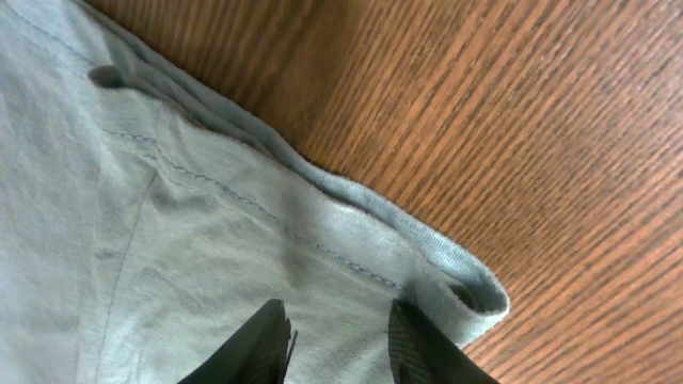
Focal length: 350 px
Depth reading at the surface at (459,198)? No need to be exact. -> The surface at (459,198) sits 8 centimeters from the camera.
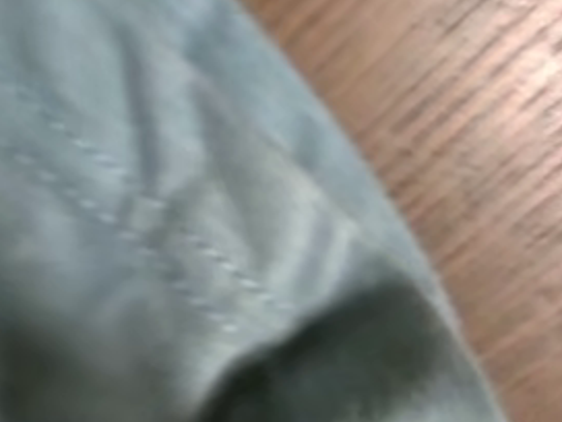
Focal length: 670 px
Depth reading at the surface at (509,23)? No need to be exact. -> The surface at (509,23) sits 9 centimeters from the camera.
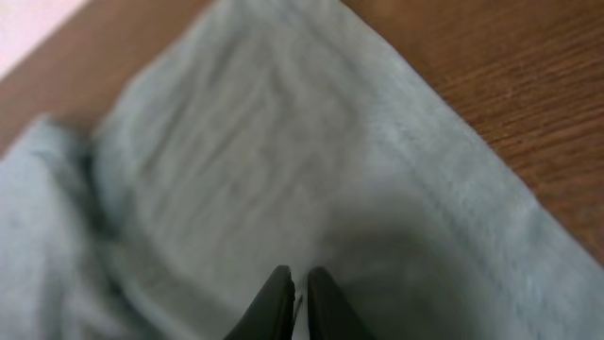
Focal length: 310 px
Depth reading at the surface at (126,57)? No need to be exact. -> The surface at (126,57) sits 18 centimeters from the camera.
